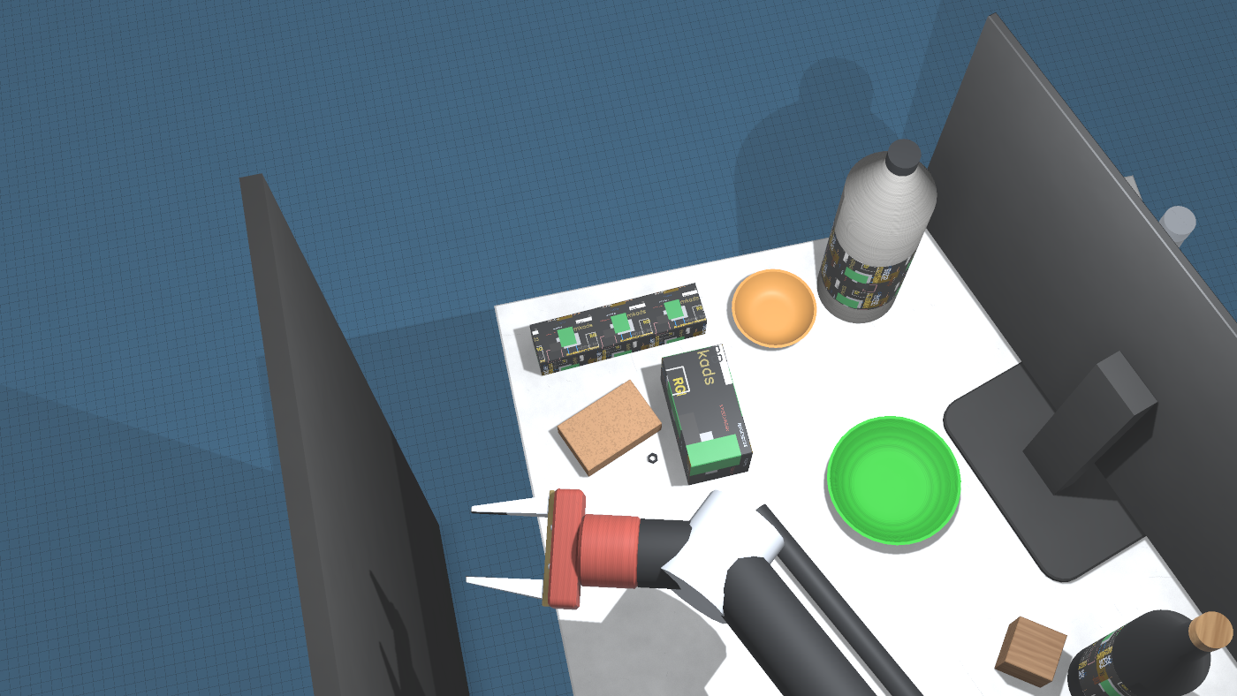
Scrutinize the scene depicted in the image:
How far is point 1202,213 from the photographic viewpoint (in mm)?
2675

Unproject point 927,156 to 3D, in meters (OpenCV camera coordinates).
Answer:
(0.555, -0.344, 2.719)

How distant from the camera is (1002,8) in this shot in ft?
9.27

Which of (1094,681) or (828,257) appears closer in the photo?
(1094,681)

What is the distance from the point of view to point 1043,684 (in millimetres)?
1491

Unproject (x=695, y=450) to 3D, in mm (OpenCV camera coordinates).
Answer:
(78, 103, 1523)

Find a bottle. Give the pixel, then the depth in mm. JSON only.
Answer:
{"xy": [1150, 656], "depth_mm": 1306}

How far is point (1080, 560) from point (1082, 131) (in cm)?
51.7

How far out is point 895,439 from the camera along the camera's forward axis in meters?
1.59

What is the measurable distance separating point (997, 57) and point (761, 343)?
17.48 inches

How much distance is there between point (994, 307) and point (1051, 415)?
0.486 ft

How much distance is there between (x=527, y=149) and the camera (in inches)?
107.52

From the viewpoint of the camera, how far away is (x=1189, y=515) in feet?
4.50

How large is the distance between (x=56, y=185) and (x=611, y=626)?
1653 mm

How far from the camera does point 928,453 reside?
1581mm

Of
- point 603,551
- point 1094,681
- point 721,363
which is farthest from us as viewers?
point 721,363

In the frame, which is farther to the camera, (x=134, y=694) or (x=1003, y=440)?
(x=134, y=694)

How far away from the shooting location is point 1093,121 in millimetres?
2741
